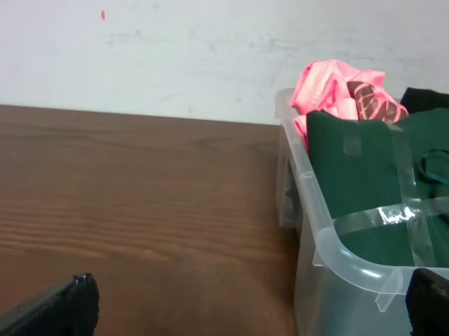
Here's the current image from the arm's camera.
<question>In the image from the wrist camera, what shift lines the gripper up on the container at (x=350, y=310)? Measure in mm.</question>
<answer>The offset is 60 mm to the right and 75 mm down.</answer>
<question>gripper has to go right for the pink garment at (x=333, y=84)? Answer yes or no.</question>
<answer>yes</answer>
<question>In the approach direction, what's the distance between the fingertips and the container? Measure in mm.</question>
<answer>57 mm more.</answer>
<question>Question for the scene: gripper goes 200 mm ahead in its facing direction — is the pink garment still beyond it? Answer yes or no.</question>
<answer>yes</answer>
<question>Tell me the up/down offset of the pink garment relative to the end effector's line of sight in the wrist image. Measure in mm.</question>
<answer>Move 9 mm up.</answer>
